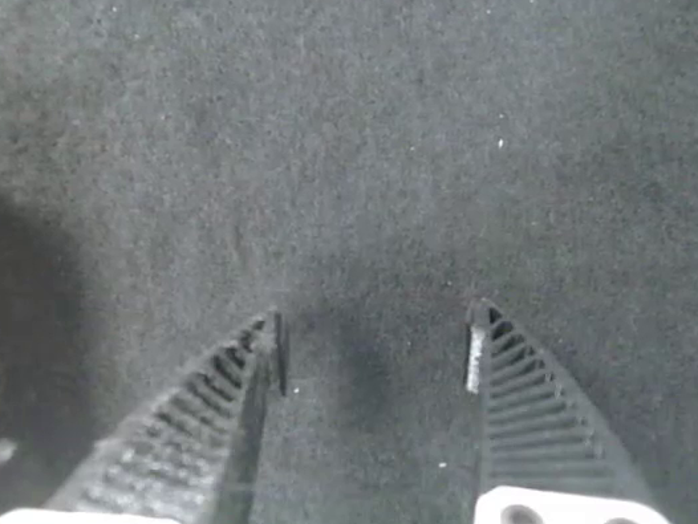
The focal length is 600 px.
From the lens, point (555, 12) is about 14.7 cm away.
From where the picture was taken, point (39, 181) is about 14.7 cm away.
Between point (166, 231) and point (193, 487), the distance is 7.8 cm.
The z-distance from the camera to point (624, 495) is 7.8 cm.
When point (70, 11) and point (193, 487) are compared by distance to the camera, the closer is point (193, 487).
